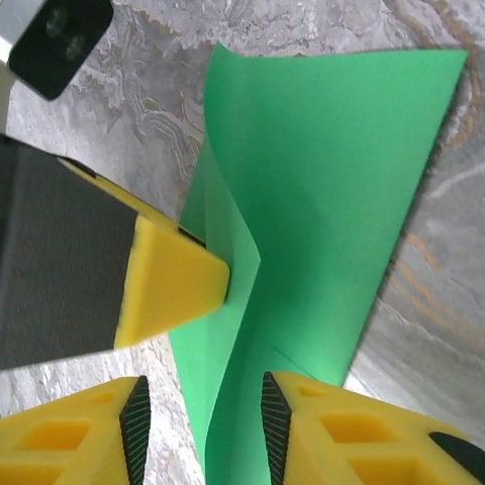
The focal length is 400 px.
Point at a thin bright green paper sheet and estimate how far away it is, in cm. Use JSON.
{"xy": [317, 146], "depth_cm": 13.1}
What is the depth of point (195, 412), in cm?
16.2
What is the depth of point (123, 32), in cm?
23.0
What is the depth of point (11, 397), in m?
0.314
